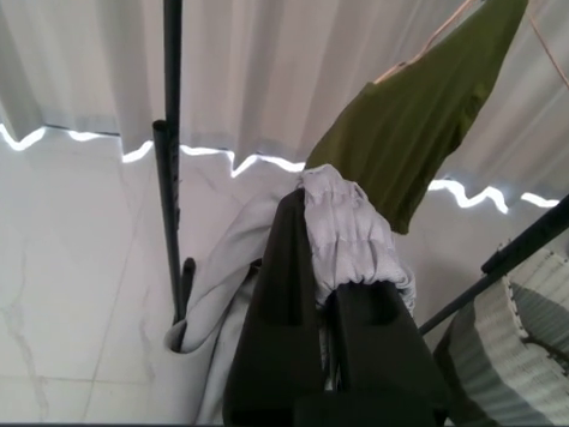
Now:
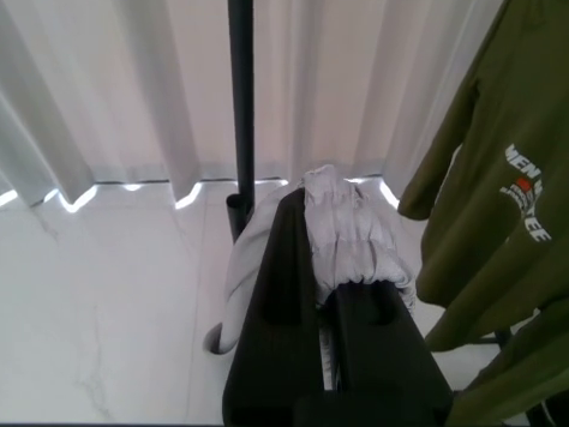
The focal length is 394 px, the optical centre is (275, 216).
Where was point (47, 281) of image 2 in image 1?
out of view
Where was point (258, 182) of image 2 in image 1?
[210, 151]
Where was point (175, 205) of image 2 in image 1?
[123, 158]
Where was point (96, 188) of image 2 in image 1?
[44, 130]
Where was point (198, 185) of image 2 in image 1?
[148, 143]
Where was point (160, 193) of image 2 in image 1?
[108, 145]
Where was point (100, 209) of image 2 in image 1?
[46, 151]
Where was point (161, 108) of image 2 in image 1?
[119, 59]
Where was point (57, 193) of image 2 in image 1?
[1, 129]
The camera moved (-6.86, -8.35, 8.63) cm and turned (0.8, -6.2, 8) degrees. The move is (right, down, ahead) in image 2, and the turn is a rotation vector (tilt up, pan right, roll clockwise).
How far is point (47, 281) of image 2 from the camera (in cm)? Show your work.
Match in image 1: out of view, so can't triangulate
Estimated depth ≈ 123.1 cm
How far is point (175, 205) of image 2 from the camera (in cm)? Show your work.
Match in image 1: (123, 158)
Lens distortion: small
With the camera's turn undone = (123, 158) rotated by (-0.8, 6.2, -8) degrees = (164, 184)
Parallax in y = 184 − 205 = -21 px
Pixels from centre = 184 − 216 = -32 px
Depth = (focal length × move down − pixels from centre × move ahead) ÷ parallax = (394 × (-8.35) − (-32) × 8.63) ÷ (-21) = (-3289.9 − (-276.16)) ÷ (-21) = -3013.74 ÷ (-21) = 143.5 cm
